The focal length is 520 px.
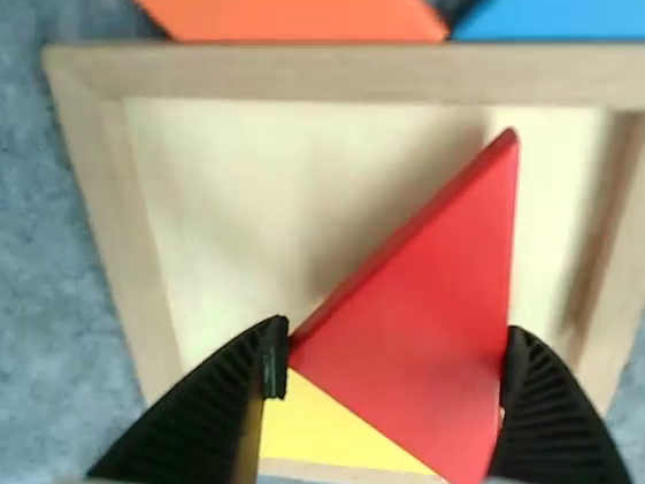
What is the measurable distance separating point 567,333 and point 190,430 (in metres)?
0.084

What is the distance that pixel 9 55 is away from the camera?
11.5cm

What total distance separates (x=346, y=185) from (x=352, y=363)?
1.50 inches

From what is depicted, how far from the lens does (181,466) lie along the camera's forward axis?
81mm

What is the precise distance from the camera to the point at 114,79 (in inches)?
4.04

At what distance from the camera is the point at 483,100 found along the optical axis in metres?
0.090

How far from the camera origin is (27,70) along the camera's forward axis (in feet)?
0.379

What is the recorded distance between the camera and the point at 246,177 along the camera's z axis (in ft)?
0.374

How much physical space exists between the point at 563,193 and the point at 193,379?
3.15 inches

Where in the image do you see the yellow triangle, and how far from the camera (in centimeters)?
(321, 433), 14.2 centimeters

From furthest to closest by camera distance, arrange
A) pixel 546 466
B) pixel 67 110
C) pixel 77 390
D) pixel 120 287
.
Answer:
pixel 77 390
pixel 120 287
pixel 67 110
pixel 546 466

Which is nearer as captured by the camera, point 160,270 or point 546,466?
point 546,466

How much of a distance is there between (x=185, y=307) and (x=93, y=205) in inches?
1.31

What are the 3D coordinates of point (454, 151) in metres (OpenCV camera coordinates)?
(0.026, -0.018, 0.102)

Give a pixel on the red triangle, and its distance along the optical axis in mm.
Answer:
[423,306], 101 mm

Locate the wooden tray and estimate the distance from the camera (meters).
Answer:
(91,190), 0.118 meters

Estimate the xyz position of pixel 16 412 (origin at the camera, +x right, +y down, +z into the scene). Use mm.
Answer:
(-103, 57, 180)

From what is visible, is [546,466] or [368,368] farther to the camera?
[368,368]

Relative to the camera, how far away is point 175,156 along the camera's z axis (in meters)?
0.115

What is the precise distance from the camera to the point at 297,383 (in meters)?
0.133
